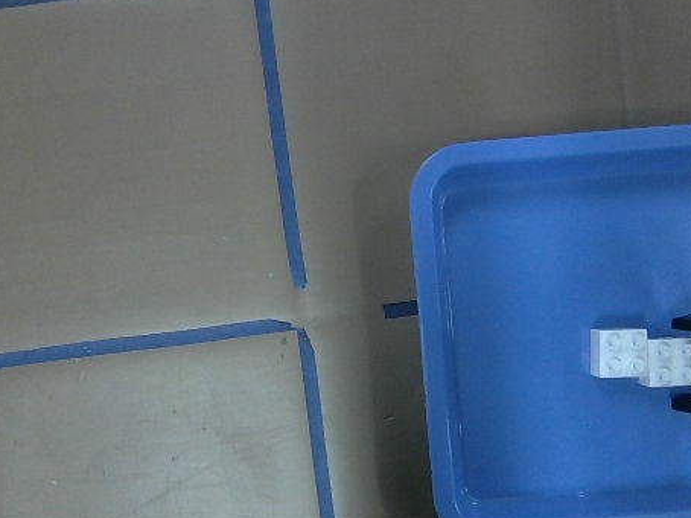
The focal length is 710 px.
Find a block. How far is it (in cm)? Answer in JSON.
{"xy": [618, 349], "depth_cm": 47.1}
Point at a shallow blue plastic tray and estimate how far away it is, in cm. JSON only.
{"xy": [553, 238], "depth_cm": 48.6}
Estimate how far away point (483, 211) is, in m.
0.484
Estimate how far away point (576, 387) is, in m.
0.492
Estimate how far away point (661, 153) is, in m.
0.463
